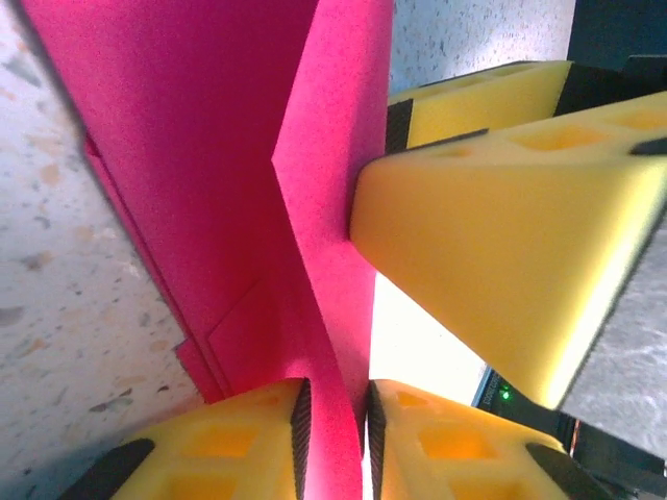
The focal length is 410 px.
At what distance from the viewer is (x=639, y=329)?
50mm

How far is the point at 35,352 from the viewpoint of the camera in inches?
2.14

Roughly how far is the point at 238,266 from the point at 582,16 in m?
0.595

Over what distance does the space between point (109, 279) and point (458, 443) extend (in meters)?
0.064

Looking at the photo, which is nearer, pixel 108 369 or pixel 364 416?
pixel 108 369

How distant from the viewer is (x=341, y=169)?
0.221 feet

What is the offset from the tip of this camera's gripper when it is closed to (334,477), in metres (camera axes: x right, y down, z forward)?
(-0.001, 0.026, 0.014)

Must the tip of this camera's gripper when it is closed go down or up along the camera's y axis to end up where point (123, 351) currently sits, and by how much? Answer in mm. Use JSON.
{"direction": "up", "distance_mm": 18}

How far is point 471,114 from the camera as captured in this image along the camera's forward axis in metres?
0.104

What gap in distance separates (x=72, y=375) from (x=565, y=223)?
69mm

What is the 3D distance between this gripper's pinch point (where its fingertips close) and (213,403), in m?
0.028

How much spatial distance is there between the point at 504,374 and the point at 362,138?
4.3 centimetres

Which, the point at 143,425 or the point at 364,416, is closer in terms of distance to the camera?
the point at 143,425

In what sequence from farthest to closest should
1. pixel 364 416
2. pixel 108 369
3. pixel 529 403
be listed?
pixel 529 403 → pixel 364 416 → pixel 108 369

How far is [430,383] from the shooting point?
0.229 metres

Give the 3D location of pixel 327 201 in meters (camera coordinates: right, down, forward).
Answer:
(-0.001, -0.008, 0.067)

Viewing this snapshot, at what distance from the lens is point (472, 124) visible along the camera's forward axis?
0.345 feet

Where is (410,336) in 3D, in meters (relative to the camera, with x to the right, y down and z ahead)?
(0.034, 0.039, 0.182)

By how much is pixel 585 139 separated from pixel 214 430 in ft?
0.242

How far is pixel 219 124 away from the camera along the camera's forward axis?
2.45 inches

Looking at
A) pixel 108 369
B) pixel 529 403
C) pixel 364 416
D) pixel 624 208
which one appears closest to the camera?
pixel 624 208

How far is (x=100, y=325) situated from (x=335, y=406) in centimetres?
5.3

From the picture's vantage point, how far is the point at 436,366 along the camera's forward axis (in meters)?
0.230

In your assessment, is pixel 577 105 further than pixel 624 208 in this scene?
Yes

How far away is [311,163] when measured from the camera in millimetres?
63

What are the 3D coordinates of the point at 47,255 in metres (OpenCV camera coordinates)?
(-0.038, 0.001, 0.053)

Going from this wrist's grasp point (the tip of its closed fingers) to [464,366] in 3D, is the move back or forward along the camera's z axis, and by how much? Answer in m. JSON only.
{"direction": "forward", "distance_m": 0.202}
